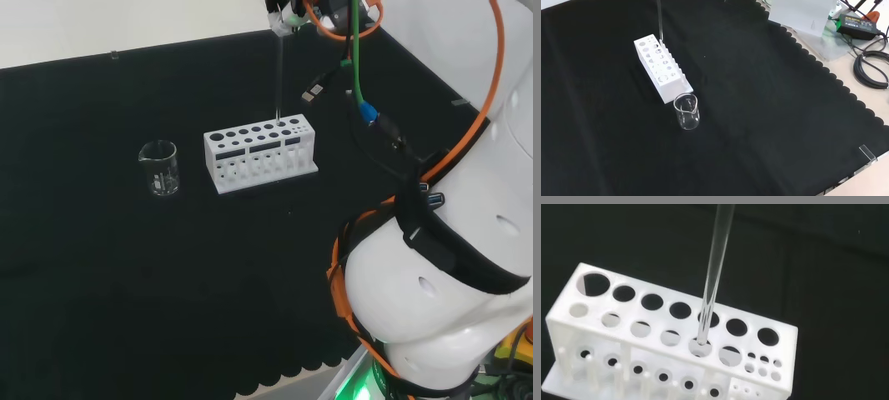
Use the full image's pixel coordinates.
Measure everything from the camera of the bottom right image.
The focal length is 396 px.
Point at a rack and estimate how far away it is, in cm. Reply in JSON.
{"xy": [664, 347], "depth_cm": 35.3}
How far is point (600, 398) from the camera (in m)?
0.401
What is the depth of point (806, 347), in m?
0.490
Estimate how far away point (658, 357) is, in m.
0.434
